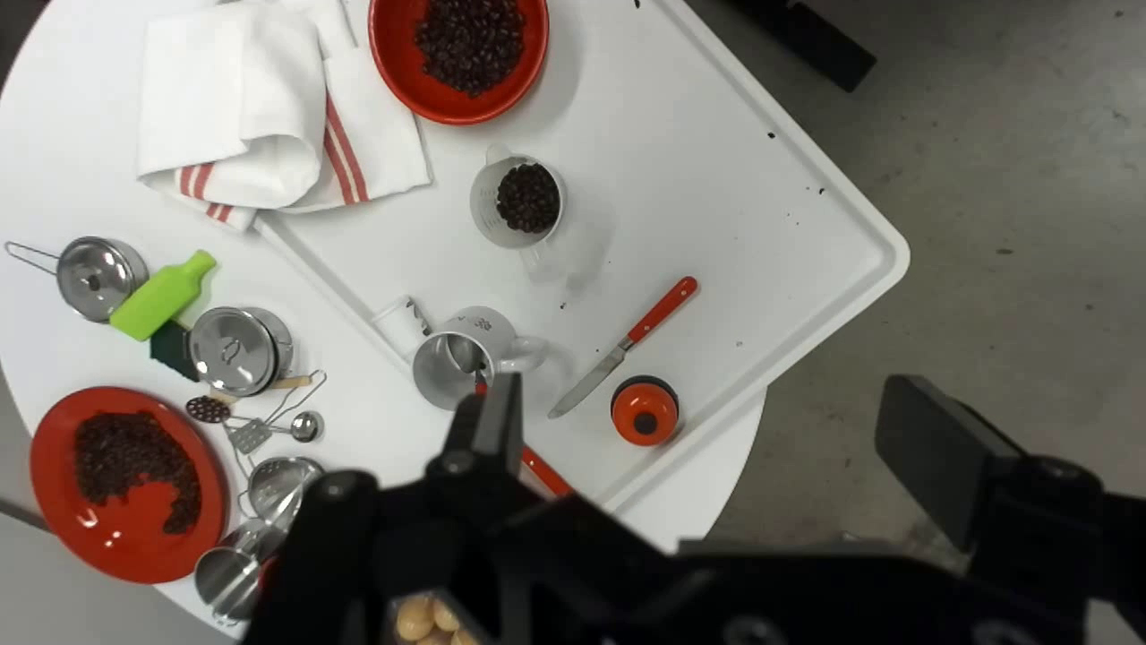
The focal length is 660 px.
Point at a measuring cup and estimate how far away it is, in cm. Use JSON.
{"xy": [488, 210], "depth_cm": 62.4}
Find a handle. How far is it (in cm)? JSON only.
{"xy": [544, 470], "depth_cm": 72.3}
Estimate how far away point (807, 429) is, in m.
1.506
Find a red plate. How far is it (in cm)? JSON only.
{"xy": [64, 465], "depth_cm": 79.8}
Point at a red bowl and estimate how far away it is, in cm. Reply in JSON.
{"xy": [527, 81], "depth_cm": 60.4}
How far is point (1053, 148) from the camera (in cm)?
127.9
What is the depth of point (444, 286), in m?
0.695
